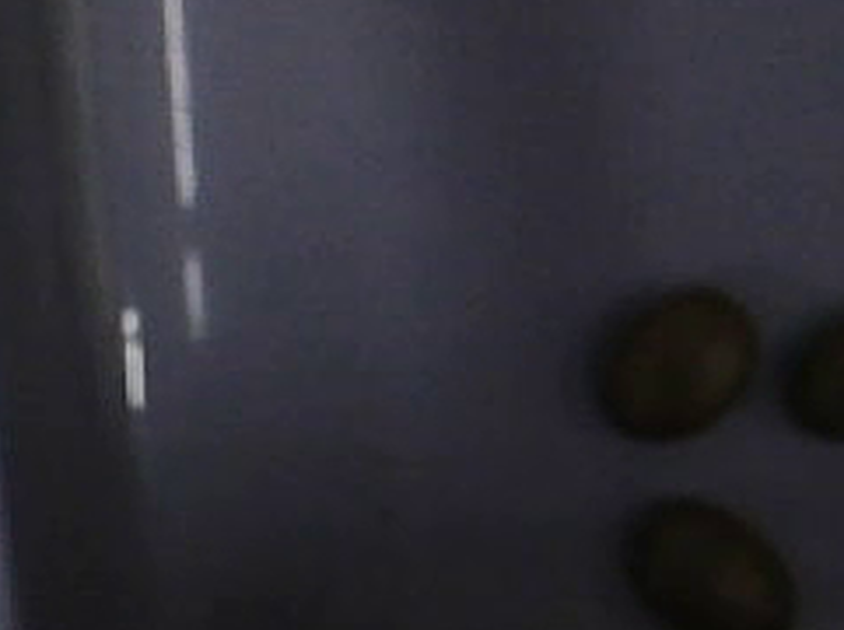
**Question:** How wide does the coffee beans at (698, 369) measure? Report lengths in mm.
**Answer:** Close to 11 mm.

**Question:** If I'm looking through this camera, how far away is the coffee beans at (698, 369)? Report lengths in mm.
**Answer:** Estimated at 111 mm.

